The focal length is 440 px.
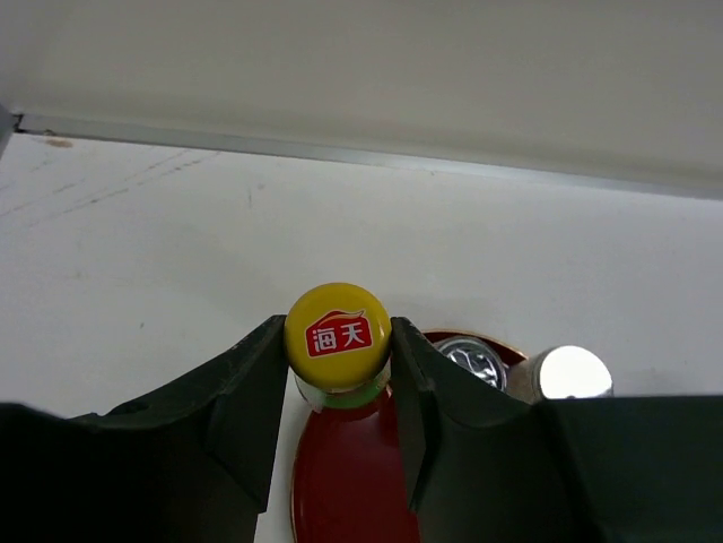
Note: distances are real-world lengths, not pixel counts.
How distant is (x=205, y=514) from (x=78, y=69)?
575 millimetres

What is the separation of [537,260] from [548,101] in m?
0.181

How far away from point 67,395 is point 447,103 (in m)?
0.502

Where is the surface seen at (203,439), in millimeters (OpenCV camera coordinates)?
(-22, 24, 66)

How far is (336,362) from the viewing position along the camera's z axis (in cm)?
13.0

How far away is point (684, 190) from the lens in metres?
0.596

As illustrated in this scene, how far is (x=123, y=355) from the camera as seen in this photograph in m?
0.439

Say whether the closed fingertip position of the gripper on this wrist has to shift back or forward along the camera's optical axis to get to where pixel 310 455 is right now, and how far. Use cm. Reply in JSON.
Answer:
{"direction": "forward", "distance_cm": 26.6}

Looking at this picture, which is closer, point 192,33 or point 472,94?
point 192,33

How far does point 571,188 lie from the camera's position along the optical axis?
0.575 m

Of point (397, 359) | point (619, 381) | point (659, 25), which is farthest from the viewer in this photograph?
point (619, 381)

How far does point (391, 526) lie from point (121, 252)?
1.292ft

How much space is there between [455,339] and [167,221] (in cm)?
34.9

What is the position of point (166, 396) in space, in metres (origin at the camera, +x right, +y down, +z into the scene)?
(-0.034, 0.022, 0.081)

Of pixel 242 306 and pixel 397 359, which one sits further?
pixel 242 306

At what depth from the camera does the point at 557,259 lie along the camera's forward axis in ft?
1.743

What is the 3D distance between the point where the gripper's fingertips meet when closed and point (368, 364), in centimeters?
2.3

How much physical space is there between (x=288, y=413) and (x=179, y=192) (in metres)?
0.283

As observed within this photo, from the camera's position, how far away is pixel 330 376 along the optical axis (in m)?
0.130

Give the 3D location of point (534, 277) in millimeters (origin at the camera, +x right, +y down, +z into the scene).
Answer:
(215, 0, 519)

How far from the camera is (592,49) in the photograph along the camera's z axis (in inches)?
16.54

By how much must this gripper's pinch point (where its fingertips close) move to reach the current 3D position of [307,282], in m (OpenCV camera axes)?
(-0.045, -0.012, 0.338)

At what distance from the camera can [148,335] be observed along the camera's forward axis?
0.449 metres

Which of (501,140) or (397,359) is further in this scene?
(501,140)

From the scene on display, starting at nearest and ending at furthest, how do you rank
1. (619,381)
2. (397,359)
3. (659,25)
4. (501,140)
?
(397,359) < (659,25) < (619,381) < (501,140)

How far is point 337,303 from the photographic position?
0.448 ft

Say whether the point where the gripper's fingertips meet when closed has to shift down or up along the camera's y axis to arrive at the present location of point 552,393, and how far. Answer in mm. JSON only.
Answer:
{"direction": "down", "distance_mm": 66}
